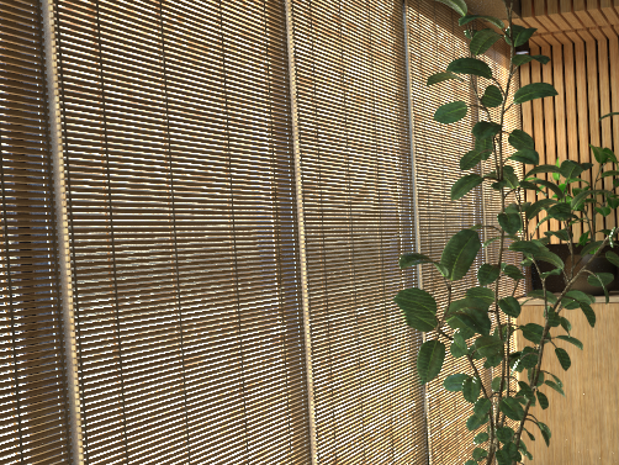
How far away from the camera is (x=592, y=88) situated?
25.5 ft

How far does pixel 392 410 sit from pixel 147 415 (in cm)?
211

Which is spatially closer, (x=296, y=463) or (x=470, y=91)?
(x=296, y=463)

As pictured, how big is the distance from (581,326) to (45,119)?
5.31 m

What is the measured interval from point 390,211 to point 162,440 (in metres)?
2.24

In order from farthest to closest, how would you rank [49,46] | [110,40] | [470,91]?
[470,91], [110,40], [49,46]

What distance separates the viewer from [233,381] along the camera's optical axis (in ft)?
11.1

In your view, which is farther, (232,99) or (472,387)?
(472,387)

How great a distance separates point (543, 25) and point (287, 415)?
4269mm

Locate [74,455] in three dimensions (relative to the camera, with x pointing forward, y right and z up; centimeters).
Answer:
(264, -56, -54)

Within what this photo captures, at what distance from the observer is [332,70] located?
4.37 metres

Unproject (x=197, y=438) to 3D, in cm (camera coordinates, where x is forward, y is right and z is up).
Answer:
(316, -32, -60)

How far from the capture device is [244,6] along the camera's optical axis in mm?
3638

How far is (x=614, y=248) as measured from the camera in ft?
25.9

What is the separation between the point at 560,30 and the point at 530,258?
2.18 m

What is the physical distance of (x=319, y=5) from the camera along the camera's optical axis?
4279 mm

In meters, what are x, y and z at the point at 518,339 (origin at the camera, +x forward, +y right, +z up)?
(7.37, 1.43, -0.73)

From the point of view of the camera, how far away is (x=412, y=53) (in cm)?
543

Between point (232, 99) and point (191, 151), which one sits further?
point (232, 99)

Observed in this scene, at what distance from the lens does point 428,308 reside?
4861mm

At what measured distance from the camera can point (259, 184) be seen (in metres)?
3.66

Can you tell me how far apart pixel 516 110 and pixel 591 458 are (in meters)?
2.50

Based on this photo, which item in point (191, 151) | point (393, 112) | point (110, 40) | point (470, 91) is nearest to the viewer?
point (110, 40)
